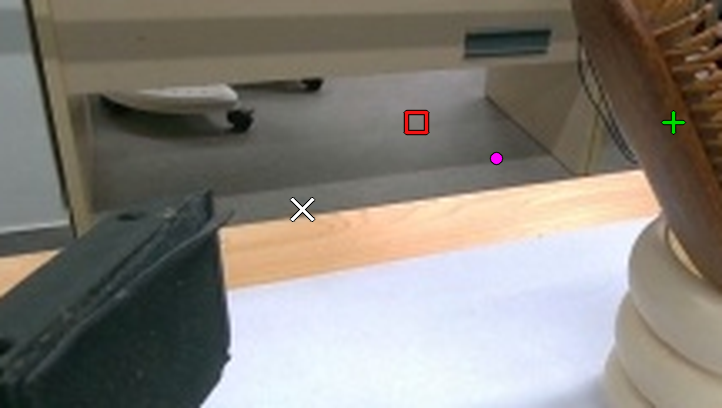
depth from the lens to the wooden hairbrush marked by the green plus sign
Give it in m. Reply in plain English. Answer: The distance between the lens and the wooden hairbrush marked by the green plus sign is 0.21 m.
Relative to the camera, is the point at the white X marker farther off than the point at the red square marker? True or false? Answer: false
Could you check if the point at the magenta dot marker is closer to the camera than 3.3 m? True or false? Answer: true
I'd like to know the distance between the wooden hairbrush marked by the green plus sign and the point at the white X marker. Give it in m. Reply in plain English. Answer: The distance separating the wooden hairbrush marked by the green plus sign and the point at the white X marker is roughly 1.49 m.
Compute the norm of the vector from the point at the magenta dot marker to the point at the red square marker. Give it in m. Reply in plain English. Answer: In the real scene, the point at the magenta dot marker and the point at the red square marker are separated by 0.30 m, point to point.
